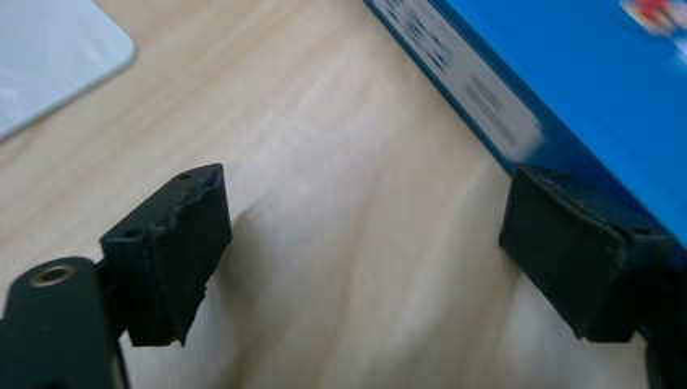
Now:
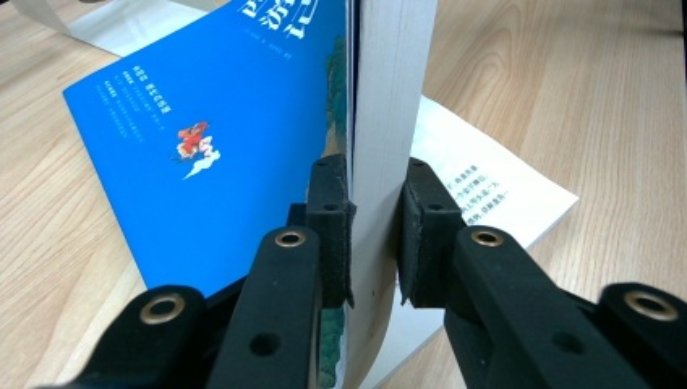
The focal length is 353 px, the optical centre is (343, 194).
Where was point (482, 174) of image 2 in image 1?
out of view
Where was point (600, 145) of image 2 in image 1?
out of view
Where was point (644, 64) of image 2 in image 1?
out of view
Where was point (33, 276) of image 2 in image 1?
[291, 181]
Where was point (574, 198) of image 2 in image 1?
out of view
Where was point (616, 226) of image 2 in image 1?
out of view
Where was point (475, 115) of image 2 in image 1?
out of view
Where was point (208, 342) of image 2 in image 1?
on the gripper
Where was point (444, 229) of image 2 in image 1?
on the gripper
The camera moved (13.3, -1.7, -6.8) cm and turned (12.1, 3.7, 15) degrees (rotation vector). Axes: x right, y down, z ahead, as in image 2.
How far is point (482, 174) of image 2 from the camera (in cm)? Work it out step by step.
Same point in image 1: out of view, so can't triangulate
Estimated depth ~ 19.2 cm
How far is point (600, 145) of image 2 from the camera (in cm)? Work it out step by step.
Same point in image 1: out of view, so can't triangulate
Estimated depth ~ 20.0 cm
